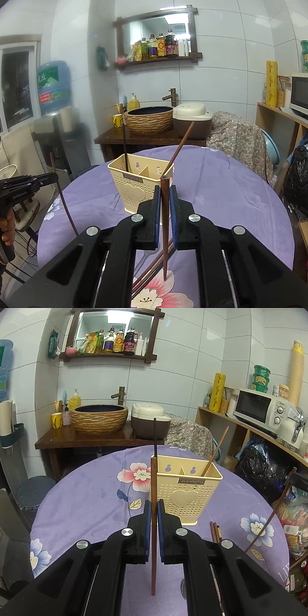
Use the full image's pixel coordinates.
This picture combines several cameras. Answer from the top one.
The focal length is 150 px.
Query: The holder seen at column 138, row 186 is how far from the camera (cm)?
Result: It's roughly 30.6 cm from the lens.
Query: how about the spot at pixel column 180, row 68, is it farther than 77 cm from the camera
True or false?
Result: True.
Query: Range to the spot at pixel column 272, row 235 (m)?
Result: Close to 0.228 m.
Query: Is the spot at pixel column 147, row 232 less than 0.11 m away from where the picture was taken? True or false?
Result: True.
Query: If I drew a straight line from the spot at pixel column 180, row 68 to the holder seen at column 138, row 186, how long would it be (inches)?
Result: 43.8 in or so.
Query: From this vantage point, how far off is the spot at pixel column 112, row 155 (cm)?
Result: Around 107.7 cm.
